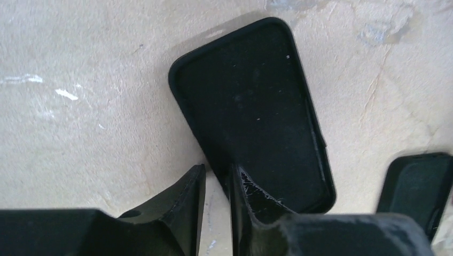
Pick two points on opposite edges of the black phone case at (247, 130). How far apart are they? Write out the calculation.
Real size ≈ 8.1 cm
Edge pixels: (200, 146), (313, 109)
Apparent size = √((313 - 200)² + (146 - 109)²) = 119 px
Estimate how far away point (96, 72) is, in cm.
11.8
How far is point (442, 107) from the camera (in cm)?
19.6
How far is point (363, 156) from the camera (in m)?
0.189
